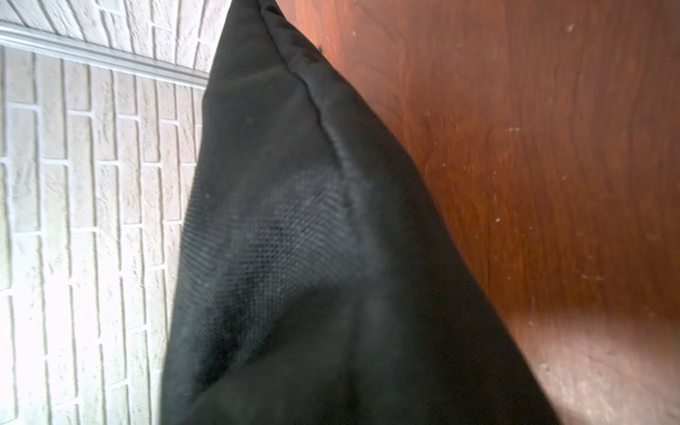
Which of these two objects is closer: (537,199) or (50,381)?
(537,199)

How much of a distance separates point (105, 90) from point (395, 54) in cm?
80.0

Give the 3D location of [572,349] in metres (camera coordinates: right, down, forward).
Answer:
(0.104, 0.056, 0.101)

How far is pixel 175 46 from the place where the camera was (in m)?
0.620

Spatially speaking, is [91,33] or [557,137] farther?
[91,33]

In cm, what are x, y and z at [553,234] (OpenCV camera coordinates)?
(9.8, 1.1, 10.4)

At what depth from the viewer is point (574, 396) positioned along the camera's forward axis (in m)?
0.101

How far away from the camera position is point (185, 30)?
56.7cm

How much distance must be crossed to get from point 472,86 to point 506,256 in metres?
0.084

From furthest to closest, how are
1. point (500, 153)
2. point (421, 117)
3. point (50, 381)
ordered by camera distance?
point (50, 381), point (421, 117), point (500, 153)

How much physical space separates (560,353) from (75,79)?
0.950m

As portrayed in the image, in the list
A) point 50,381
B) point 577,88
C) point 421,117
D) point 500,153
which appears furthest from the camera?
point 50,381

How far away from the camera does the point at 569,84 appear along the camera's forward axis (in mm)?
98

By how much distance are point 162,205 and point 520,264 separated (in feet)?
2.612

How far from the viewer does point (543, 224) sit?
0.106 m

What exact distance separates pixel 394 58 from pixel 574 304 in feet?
0.528

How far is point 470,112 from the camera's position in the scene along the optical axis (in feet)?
0.422

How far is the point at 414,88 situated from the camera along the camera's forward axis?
0.155 metres

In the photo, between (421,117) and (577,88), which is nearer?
(577,88)

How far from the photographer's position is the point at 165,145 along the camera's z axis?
689 mm

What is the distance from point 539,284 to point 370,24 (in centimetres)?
19.1

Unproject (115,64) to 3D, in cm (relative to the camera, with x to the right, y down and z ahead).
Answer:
(-56.0, -35.1, 62.5)

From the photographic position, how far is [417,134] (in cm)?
15.5
